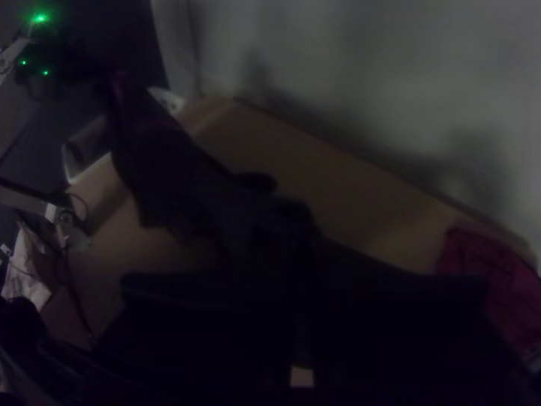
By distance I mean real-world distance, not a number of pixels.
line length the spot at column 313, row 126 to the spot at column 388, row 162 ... 289mm
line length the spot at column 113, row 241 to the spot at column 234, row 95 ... 820mm
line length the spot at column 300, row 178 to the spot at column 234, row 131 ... 288mm
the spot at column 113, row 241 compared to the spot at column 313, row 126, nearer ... The spot at column 113, row 241
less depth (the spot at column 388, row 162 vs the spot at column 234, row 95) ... The spot at column 388, row 162
